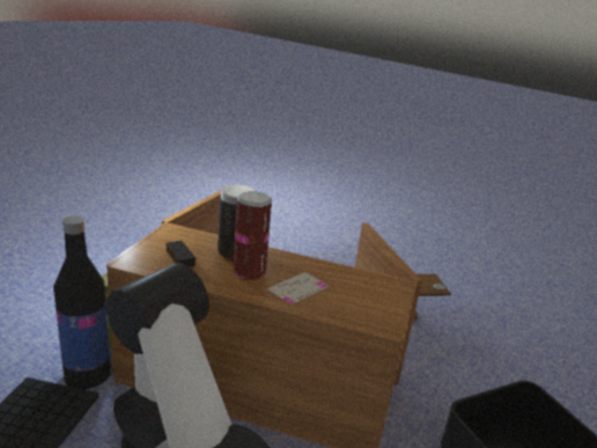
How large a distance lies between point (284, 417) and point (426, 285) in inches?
18.94

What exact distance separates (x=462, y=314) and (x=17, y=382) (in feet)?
3.027

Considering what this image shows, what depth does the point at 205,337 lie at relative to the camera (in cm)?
84.7

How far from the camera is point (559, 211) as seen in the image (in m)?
1.948

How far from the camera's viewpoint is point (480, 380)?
1.039m

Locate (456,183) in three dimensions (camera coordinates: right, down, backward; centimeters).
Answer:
(63.1, -16.2, -211.5)

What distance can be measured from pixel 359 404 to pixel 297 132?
6.181 feet

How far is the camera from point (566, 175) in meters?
2.377

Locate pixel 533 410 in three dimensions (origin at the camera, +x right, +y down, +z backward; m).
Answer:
(0.417, 0.330, -0.923)

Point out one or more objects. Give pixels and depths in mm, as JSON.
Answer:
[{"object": "card", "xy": [297, 287], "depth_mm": 845}, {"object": "keyboard", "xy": [16, 443], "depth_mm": 797}, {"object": "bottle", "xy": [81, 313], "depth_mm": 866}]

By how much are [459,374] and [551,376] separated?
19.7 cm

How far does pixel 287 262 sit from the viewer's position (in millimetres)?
918

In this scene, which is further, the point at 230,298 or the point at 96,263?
the point at 96,263

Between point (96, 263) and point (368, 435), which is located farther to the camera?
point (96, 263)

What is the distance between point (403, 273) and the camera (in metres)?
0.940

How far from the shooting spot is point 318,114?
2.934 meters

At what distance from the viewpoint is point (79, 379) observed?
91.9 centimetres
